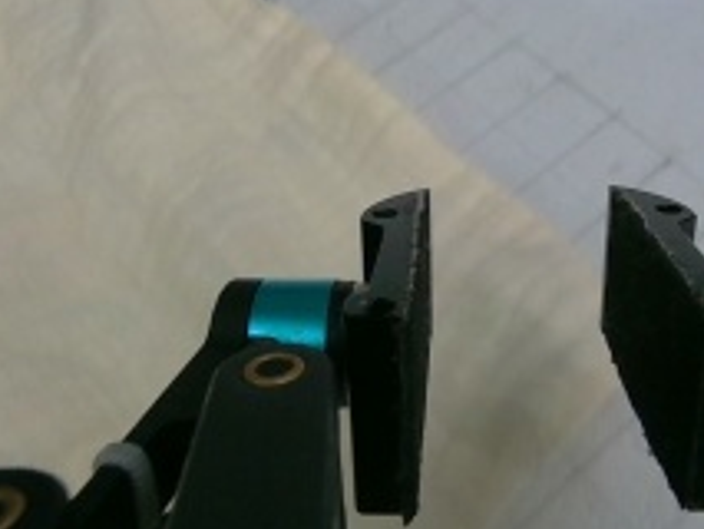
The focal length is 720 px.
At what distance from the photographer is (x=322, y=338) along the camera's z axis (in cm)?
8.1

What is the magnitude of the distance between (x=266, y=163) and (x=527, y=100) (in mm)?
74

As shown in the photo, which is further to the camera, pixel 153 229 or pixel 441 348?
pixel 153 229

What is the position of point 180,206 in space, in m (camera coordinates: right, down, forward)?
(-0.045, -0.016, 0.199)

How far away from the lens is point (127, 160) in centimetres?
21.2

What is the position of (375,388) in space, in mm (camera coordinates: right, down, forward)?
(3, 13, 78)

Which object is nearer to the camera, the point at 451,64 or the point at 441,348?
the point at 441,348

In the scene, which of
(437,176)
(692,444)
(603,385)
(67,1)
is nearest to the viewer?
(692,444)

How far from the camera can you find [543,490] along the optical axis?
0.474 ft

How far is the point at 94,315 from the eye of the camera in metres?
0.189

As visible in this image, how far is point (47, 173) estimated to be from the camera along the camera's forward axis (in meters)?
0.216

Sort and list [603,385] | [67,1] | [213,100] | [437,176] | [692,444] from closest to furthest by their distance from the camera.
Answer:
[692,444], [603,385], [437,176], [213,100], [67,1]

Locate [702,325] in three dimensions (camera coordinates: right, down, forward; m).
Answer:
(0.036, 0.006, 0.071)

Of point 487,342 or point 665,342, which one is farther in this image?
point 487,342

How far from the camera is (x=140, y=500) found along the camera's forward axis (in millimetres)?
68

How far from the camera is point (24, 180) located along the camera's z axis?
0.711 feet

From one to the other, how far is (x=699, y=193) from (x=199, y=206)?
5.07 inches

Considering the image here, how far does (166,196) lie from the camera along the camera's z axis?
0.663ft

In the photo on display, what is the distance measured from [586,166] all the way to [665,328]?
0.104 m

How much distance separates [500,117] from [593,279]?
5.4 centimetres

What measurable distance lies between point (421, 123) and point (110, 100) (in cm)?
9.7

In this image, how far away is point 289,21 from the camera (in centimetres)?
22.5

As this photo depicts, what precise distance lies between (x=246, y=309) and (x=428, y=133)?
12.1 centimetres
